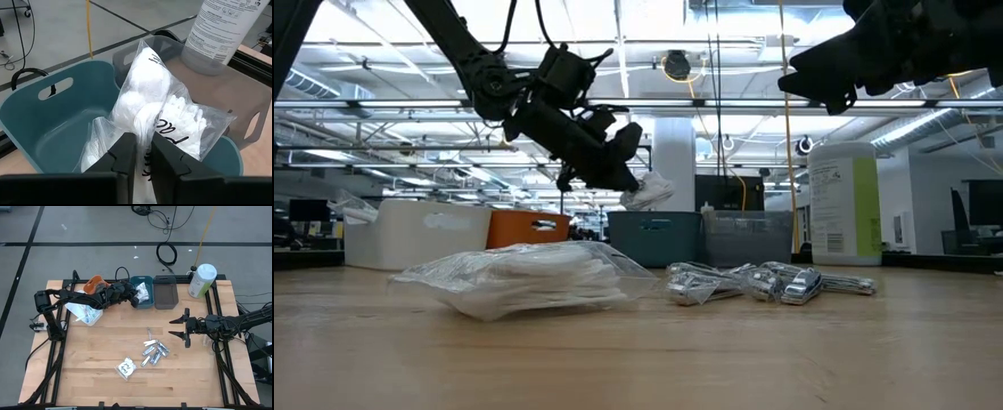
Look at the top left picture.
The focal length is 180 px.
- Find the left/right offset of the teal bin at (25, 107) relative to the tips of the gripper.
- 110mm to the left
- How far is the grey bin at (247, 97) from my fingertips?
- 227mm
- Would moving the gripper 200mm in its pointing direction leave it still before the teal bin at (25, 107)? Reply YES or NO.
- NO
